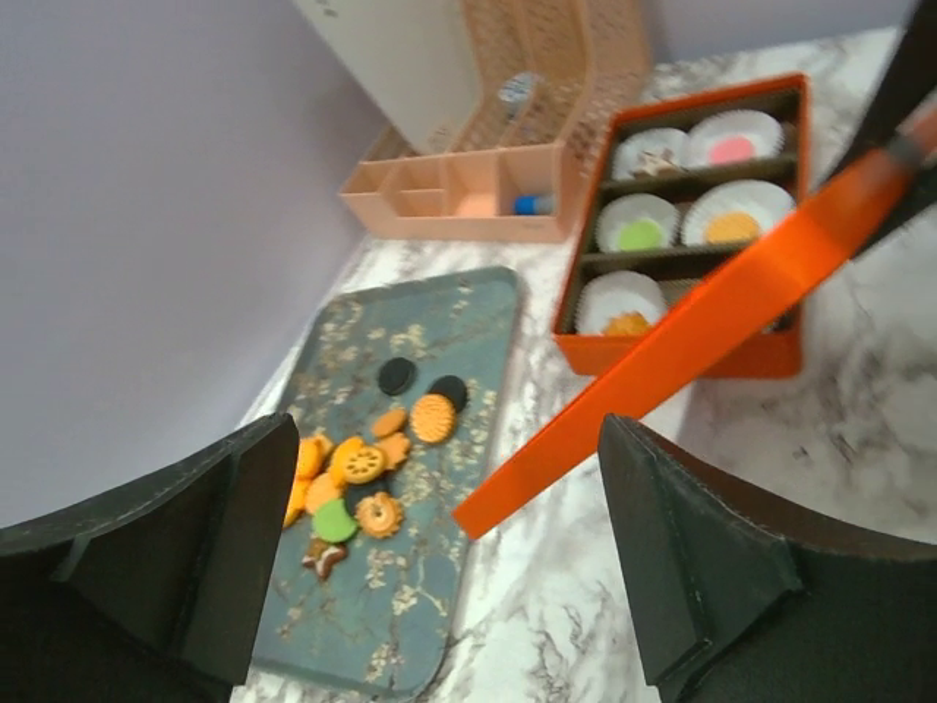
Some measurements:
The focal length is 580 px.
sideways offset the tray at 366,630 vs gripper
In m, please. 0.085 left
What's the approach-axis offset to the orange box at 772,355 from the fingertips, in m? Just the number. 0.201
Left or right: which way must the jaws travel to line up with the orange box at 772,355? right
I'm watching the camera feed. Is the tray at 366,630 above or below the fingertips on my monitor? below
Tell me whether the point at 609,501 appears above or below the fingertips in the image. below
